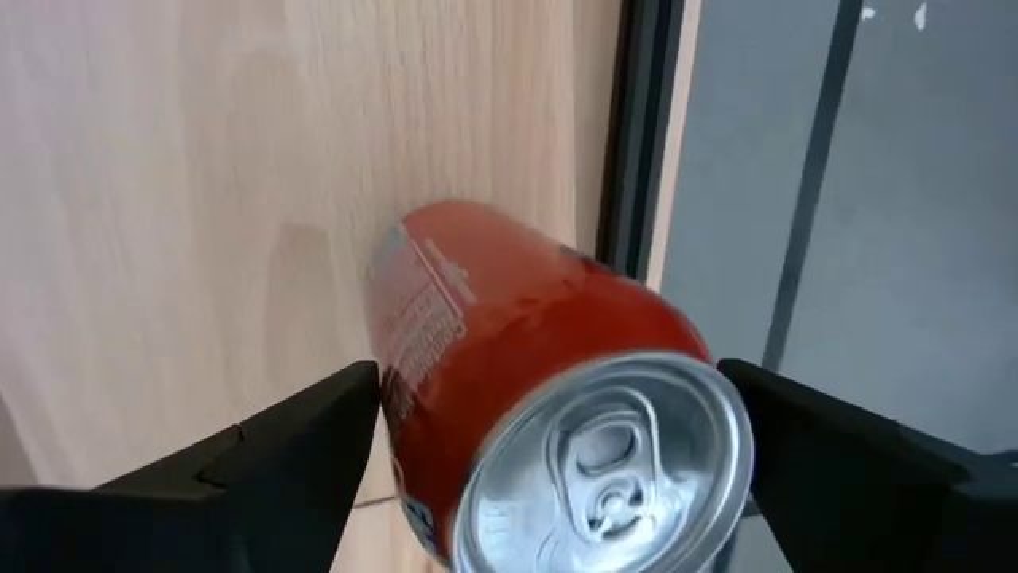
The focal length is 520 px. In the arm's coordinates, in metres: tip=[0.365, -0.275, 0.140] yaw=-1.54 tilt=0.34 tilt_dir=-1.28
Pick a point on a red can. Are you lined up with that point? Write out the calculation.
Red can: at (509, 397)
Where the gripper would land: (557, 377)
Offset right in the image ~ -0.019 m
Offset up in the image ~ 0.011 m (measured in the arm's xy plane; from this camera angle, the point appears below the landing spot)
Image right, in the arm's axes = (cos(yaw), sin(yaw)) = (cos(-1.54), sin(-1.54)) = (0.031, -1.000)
Image up, in the arm's axes = (-sin(yaw), cos(yaw)) = (1.000, 0.031)
Move = offset right * image right + offset up * image up = -0.019 * (0.031, -1.000) + 0.011 * (1.000, 0.031) = (0.010, 0.019) m
Target = tip + move = (0.365, -0.275) + (0.010, 0.019) = (0.375, -0.256) m
Distance to move = sqrt(0.010**2 + 0.019**2) = 0.021 m
Lined up (within 0.02 m)? 0.021 >= 0.02, so no
